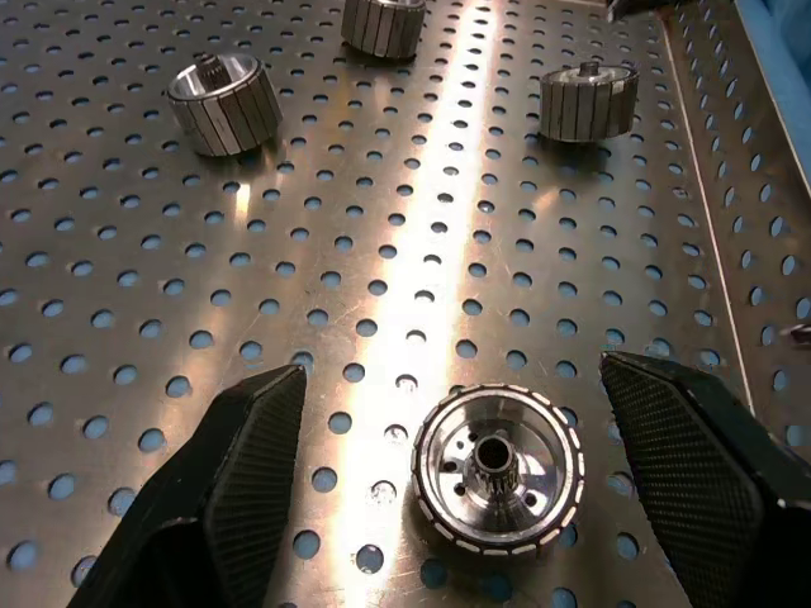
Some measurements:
Input: Does a 8 centimetres opening suffice to grasp the glossy fluted metal roller @ (223, 101) across its width? Answer yes or no.
Output: yes
Input: Range to the glossy fluted metal roller @ (223, 101)? Roughly is fine. Don't use digits.
Output: seventeen centimetres
